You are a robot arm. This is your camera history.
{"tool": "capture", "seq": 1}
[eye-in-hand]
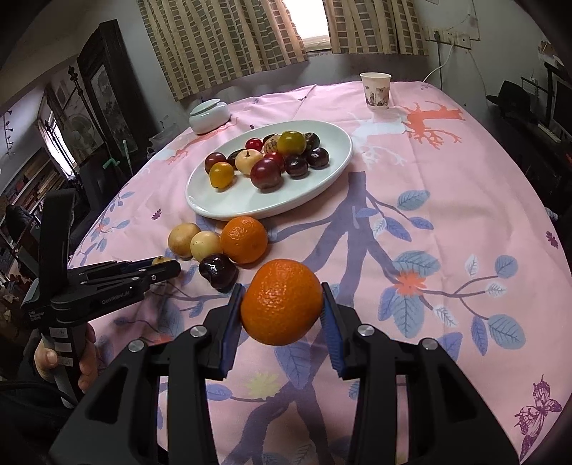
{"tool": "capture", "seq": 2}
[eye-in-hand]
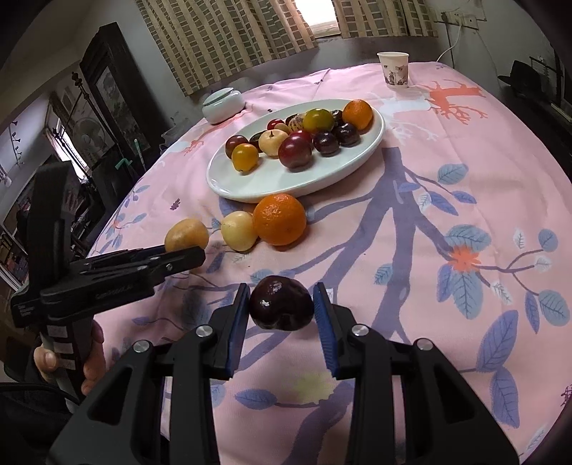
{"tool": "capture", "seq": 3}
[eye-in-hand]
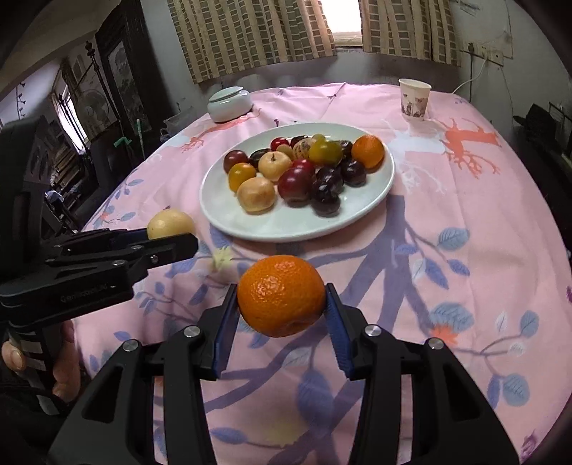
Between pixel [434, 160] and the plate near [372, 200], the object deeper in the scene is pixel [434, 160].
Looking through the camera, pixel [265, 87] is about 44.0in away.
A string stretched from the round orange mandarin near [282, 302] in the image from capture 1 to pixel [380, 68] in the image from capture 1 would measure 49.3in.
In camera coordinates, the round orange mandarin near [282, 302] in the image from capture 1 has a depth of 3.7in.
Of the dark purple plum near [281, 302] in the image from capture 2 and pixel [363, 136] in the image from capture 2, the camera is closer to the dark purple plum near [281, 302] in the image from capture 2.
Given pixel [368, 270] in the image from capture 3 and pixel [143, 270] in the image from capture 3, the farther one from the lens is pixel [368, 270] in the image from capture 3.
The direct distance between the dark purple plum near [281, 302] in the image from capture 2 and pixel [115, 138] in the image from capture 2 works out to 88.9in.
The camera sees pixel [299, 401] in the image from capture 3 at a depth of 5.0in.
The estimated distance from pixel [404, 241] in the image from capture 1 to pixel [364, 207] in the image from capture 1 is 2.5in.
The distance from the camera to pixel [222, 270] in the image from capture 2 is 8.1in.
